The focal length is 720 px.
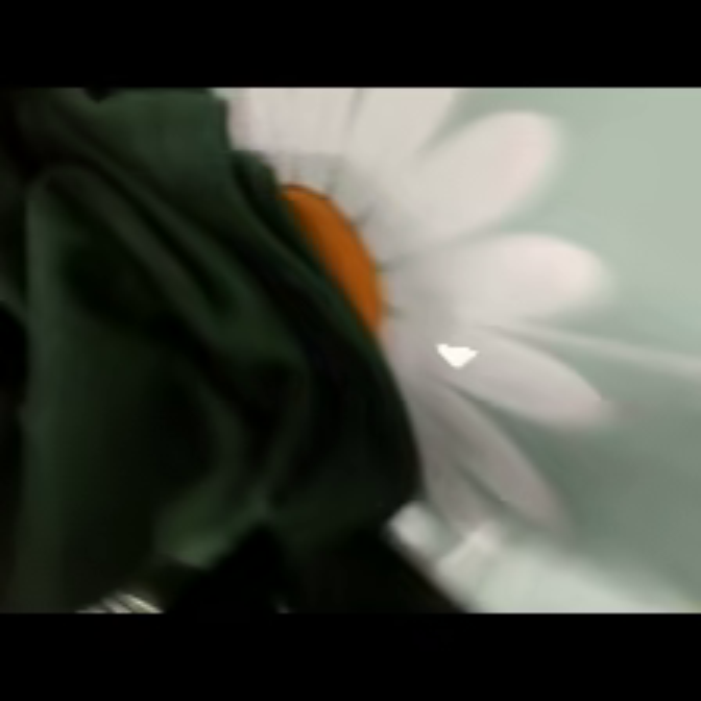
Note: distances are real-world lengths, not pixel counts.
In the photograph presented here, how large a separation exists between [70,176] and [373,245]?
0.074 m

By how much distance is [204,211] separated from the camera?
0.151 meters

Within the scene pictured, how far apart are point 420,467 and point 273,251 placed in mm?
54

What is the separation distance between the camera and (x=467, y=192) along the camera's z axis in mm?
117

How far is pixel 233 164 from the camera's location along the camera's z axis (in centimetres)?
14.8

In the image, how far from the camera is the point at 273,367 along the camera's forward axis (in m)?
0.146

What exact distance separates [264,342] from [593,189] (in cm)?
6.7

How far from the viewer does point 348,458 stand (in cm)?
14.7

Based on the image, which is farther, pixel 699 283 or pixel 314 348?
pixel 314 348

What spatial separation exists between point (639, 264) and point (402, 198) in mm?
40

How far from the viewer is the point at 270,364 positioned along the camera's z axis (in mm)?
146

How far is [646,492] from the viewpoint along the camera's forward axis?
12.5 centimetres

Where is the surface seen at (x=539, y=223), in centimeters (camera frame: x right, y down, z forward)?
(3.8, -2.7, 11.5)

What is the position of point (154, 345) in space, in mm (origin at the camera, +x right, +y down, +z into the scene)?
(-32, -9, 155)

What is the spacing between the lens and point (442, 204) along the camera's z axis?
0.120m

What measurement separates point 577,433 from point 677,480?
0.058 feet

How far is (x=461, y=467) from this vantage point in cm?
14.5

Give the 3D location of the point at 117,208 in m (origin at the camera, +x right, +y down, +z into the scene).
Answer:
(-0.041, -0.040, 0.156)

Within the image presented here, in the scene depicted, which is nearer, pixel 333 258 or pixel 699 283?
pixel 699 283

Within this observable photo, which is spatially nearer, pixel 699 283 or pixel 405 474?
pixel 699 283

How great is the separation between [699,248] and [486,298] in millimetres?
33
